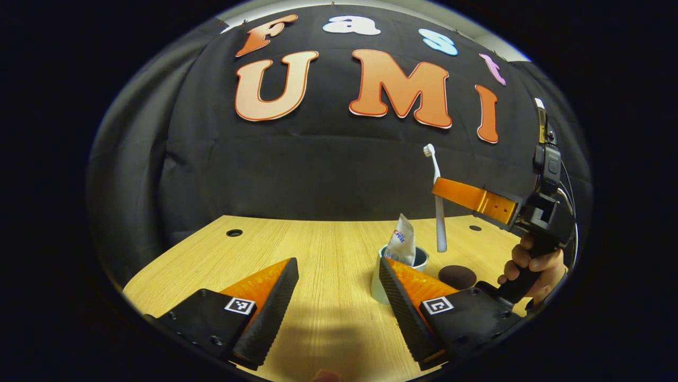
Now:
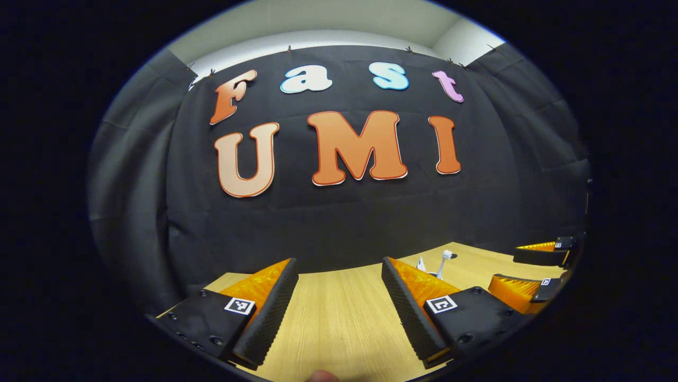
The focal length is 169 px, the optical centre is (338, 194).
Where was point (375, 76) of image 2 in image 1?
[425, 38]
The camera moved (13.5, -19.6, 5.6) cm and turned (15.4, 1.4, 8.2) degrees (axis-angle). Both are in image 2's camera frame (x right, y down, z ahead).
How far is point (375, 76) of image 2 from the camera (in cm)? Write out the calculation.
Match in image 1: (425, 38)
Lens distortion: too large to triangulate
Depth ≈ 52.2 cm
